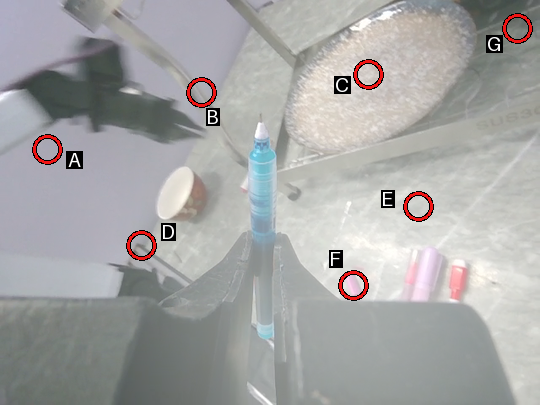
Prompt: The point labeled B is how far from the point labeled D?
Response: ~20.9 inches.

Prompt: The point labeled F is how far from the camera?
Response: ~15.8 inches.

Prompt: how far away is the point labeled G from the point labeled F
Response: ~14.6 inches.

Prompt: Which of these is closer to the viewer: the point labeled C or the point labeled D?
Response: The point labeled C.

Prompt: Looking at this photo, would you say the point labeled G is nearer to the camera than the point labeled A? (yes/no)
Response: Yes.

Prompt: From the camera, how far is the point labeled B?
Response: ~16.1 inches.

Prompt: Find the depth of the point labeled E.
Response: ~15.6 inches.

